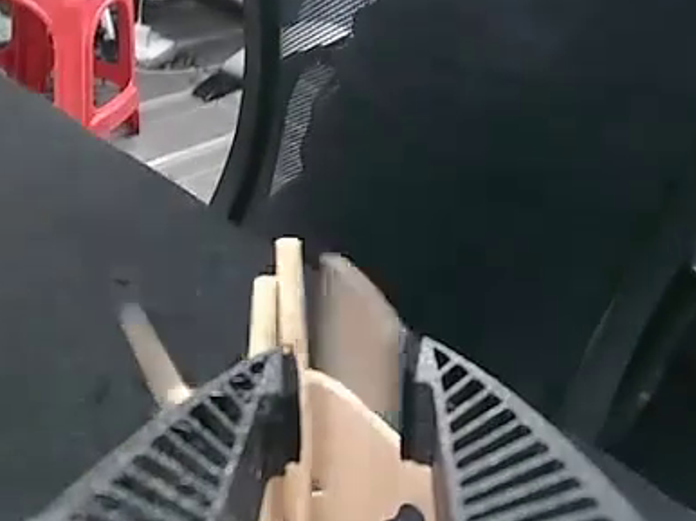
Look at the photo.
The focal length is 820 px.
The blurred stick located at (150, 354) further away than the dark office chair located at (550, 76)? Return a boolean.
false
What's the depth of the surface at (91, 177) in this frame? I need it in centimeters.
roughly 44.3 centimeters
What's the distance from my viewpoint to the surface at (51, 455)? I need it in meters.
roughly 0.313 meters
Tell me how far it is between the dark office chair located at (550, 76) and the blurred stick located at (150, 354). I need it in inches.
roughly 11.0 inches
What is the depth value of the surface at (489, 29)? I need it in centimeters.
roughly 47.7 centimeters
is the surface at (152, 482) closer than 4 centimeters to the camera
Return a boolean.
false
